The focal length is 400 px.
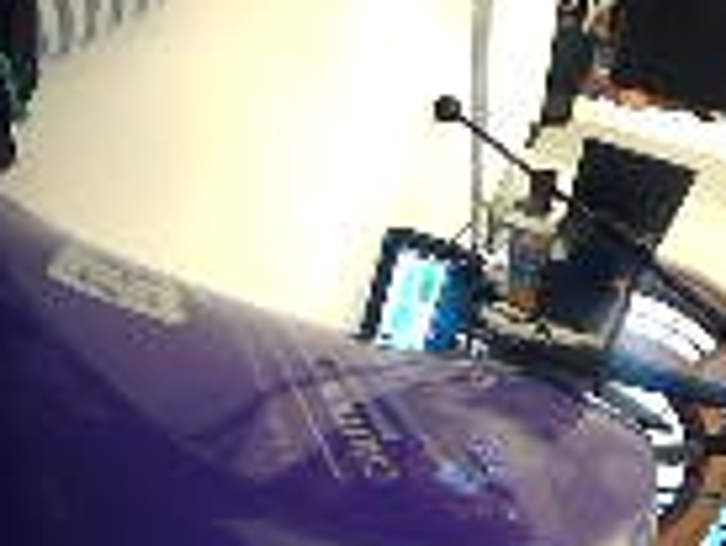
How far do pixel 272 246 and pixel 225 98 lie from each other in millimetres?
120

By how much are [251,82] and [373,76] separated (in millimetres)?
140

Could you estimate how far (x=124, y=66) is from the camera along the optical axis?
16.6cm

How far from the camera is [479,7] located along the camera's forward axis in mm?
444

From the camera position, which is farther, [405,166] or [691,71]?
[405,166]

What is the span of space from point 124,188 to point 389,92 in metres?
0.262

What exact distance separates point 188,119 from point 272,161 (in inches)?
3.00

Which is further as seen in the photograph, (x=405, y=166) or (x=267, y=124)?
(x=405, y=166)

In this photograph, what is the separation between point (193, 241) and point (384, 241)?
26.4cm

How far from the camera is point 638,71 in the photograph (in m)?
0.203

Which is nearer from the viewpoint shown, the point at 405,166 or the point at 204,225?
the point at 204,225

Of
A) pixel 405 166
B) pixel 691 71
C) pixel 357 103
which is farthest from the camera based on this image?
pixel 405 166

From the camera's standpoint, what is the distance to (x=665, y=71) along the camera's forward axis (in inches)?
7.62

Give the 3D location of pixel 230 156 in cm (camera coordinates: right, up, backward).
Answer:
(-8.5, 6.8, -24.5)

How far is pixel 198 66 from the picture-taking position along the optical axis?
199 millimetres

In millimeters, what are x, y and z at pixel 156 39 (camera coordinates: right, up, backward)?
(-110, 105, -172)

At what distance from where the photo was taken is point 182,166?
0.726ft

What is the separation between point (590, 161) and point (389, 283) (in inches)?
31.75

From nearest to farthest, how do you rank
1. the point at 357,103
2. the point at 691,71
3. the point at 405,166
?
the point at 691,71, the point at 357,103, the point at 405,166

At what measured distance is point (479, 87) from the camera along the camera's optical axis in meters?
0.560

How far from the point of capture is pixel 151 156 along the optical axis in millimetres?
202

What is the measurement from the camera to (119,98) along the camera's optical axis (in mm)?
172

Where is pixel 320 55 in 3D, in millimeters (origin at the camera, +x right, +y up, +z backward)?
(-38, 154, -268)
